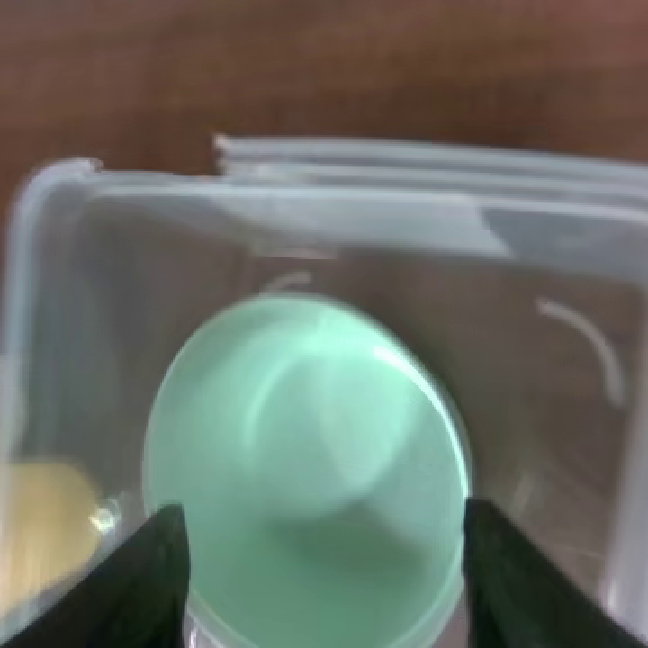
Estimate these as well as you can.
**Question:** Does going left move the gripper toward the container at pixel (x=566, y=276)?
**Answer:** No.

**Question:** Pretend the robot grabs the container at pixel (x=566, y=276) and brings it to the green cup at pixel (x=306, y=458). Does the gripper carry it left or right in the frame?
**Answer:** Left.

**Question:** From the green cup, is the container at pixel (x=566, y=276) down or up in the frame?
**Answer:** Up.

